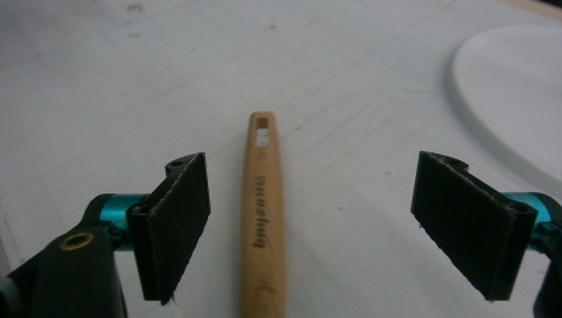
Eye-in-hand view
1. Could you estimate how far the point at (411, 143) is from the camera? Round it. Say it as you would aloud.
Eight inches
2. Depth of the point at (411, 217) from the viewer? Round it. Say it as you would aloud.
Seven inches
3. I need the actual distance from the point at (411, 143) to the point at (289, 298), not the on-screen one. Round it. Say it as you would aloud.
Five inches
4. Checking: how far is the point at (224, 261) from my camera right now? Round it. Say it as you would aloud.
Six inches
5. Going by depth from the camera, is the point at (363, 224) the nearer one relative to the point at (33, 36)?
Yes
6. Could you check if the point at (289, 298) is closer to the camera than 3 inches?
No
